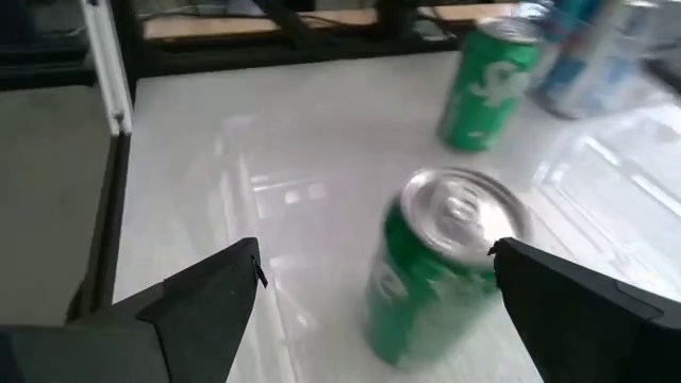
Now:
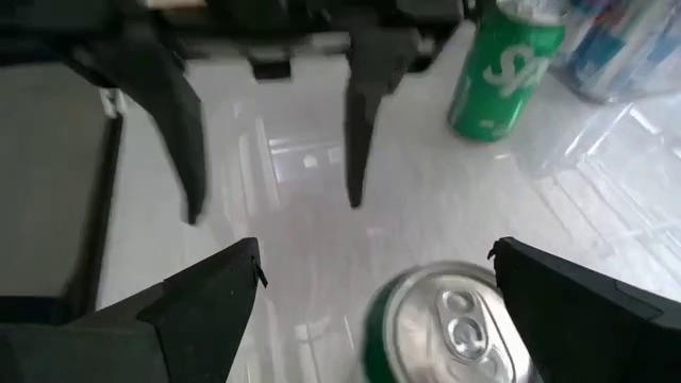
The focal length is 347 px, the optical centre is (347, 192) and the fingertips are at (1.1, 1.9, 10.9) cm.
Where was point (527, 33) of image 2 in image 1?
[506, 52]
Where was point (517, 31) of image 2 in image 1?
[498, 50]
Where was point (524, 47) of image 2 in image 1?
[505, 63]
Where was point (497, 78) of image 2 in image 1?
[483, 90]
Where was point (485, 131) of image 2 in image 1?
[473, 141]
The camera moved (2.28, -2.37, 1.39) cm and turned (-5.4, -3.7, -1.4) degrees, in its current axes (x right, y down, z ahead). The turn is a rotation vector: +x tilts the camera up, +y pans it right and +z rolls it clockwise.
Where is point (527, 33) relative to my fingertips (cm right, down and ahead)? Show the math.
Same point in image 1: (506, 52)
Lens distortion: small
Corrected for the turn = (506, 52) rotated by (5.4, 3.7, 1.4) degrees = (546, 11)
Parallax in y = 11 - 33 = -22 px
Pixels from centre = 11 - 192 = -181 px
Depth = (focal length * move down - pixels from centre * move ahead) / parallax = (347 * (-2.37) - (-181) * 1.39) / (-22) = (-822.39 - (-251.59)) / (-22) = -570.8 / (-22) = 25.9 cm
Right of the camera: about 13.6 cm
Down from the camera: about -12.0 cm
Offset = (right, down, depth) - fingertips = (13.6, -12.0, 25.9) - (1.1, 1.9, 10.9) = (12.5, -13.9, 15.0) cm
Is that point where the fingertips would close? no
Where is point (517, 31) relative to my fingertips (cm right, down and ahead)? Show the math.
Same point in image 1: (498, 50)
Lens distortion: small
Corrected for the turn = (498, 50) rotated by (5.4, 3.7, 1.4) degrees = (537, 9)
Parallax in y = 9 - 31 = -22 px
Pixels from centre = 9 - 192 = -183 px
Depth = (focal length * move down - pixels from centre * move ahead) / parallax = (347 * (-2.37) - (-183) * 1.39) / (-22) = (-822.39 - (-254.37)) / (-22) = -568.02 / (-22) = 25.8 cm
Right of the camera: about 12.8 cm
Down from the camera: about -12.1 cm
Offset = (right, down, depth) - fingertips = (12.8, -12.1, 25.8) - (1.1, 1.9, 10.9) = (11.7, -14.0, 14.9) cm
Is that point where the fingertips would close? no
